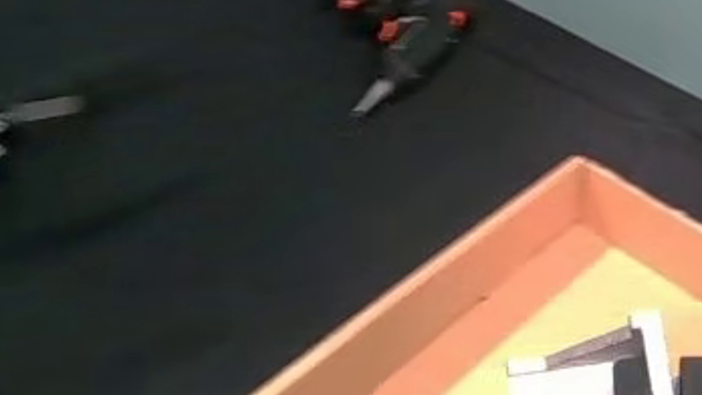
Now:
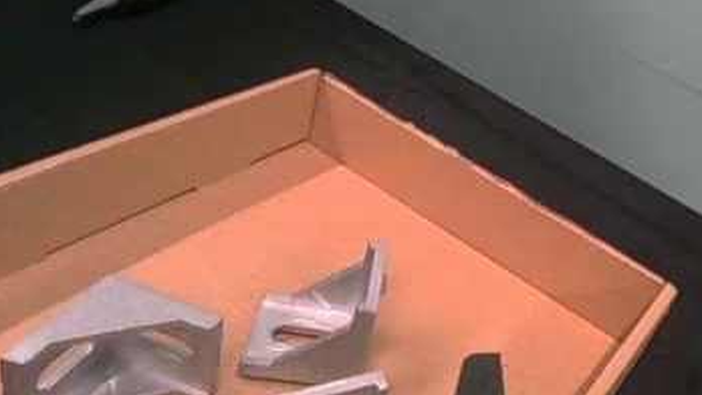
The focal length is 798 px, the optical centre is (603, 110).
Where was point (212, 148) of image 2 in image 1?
[495, 258]
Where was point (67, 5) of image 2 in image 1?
[346, 98]
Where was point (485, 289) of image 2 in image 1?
out of view
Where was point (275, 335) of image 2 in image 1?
out of view
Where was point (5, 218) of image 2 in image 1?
[335, 376]
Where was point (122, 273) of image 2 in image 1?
out of view
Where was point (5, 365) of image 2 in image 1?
out of view
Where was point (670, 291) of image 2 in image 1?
out of view
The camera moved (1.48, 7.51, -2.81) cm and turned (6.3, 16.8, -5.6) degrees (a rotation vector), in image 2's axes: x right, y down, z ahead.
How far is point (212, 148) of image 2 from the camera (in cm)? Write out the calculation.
Match in image 1: (495, 258)
Lens distortion: small
Without the rotation = (495, 258) rotated by (-6.3, -16.8, 5.6) degrees = (211, 345)
Parallax in y = 345 − 148 = 197 px
Pixels from centre = 345 − 110 = 235 px
Depth = (focal length × move down − pixels from centre × move ahead) / parallax = (798 × 7.51 − 235 × (-2.81)) / 197 = (5992.98 − (-660.35)) / 197 = 6653.33 / 197 = 33.8 cm
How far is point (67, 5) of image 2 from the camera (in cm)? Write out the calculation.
Match in image 1: (346, 98)
Lens distortion: too large to triangulate
Depth by eye ≈ 42.2 cm
